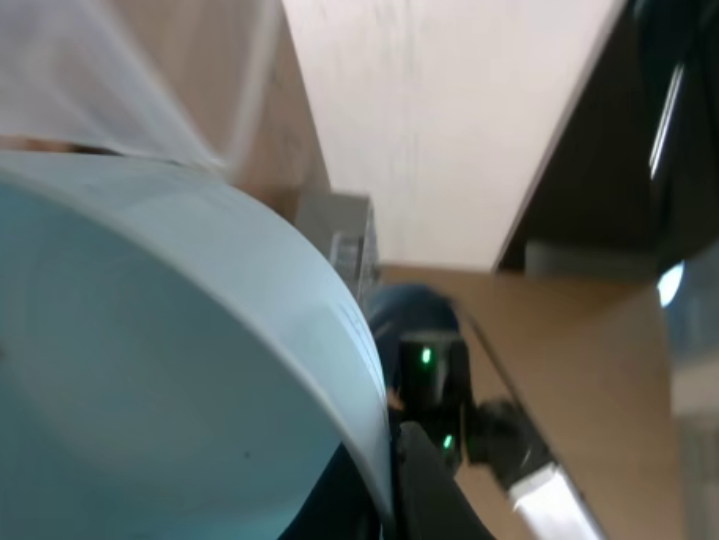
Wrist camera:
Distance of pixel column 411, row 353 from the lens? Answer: 48.6 cm
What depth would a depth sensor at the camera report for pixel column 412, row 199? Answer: 93.1 cm
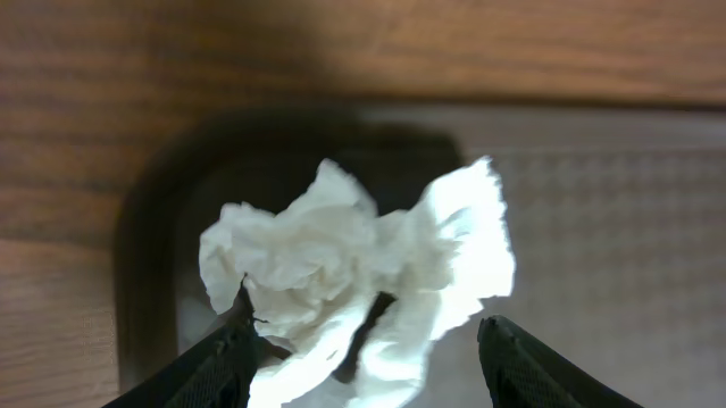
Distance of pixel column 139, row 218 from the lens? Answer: 12.5 cm
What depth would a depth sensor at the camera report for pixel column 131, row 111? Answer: 12.6 cm
